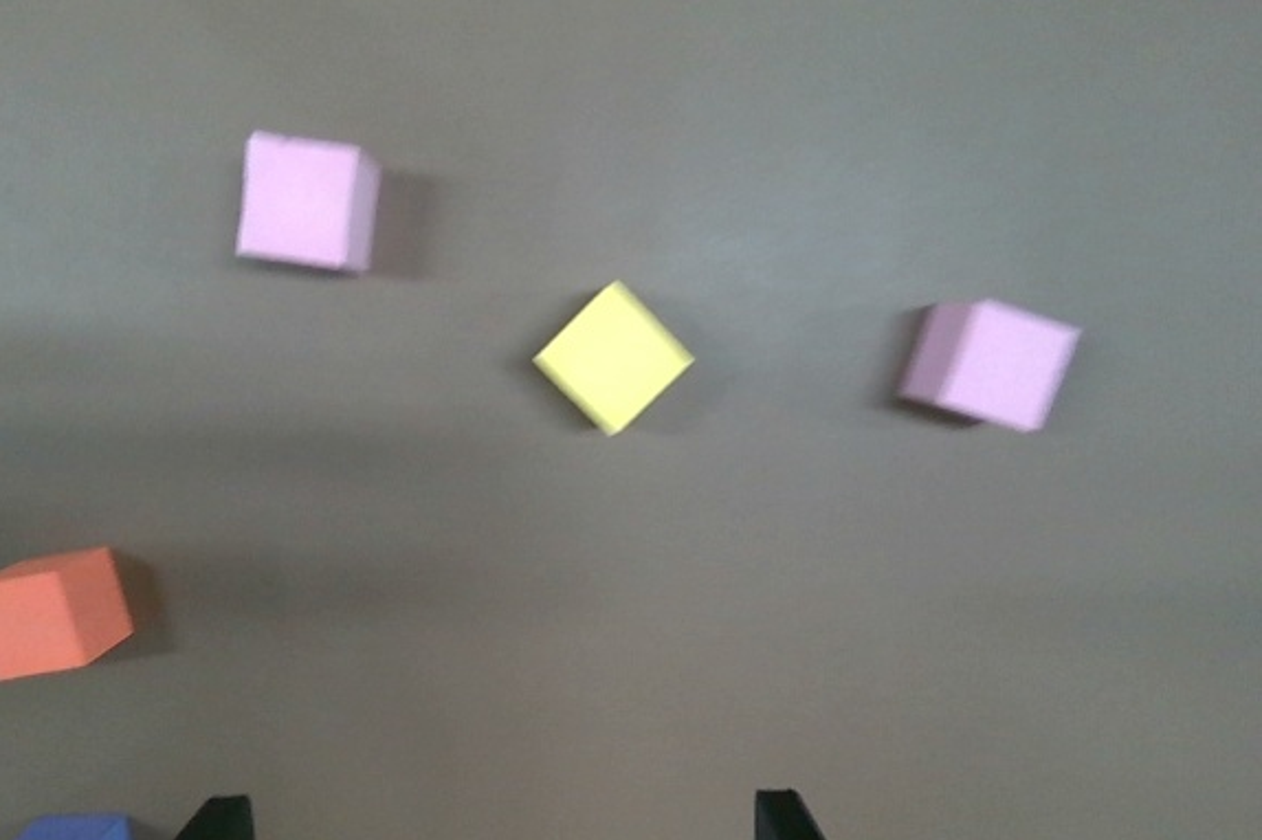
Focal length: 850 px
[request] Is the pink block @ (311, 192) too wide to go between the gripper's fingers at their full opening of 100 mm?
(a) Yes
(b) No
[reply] b
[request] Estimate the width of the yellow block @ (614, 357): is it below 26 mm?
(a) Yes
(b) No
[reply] b
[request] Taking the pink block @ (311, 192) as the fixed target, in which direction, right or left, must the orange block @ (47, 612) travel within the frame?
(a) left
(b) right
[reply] b
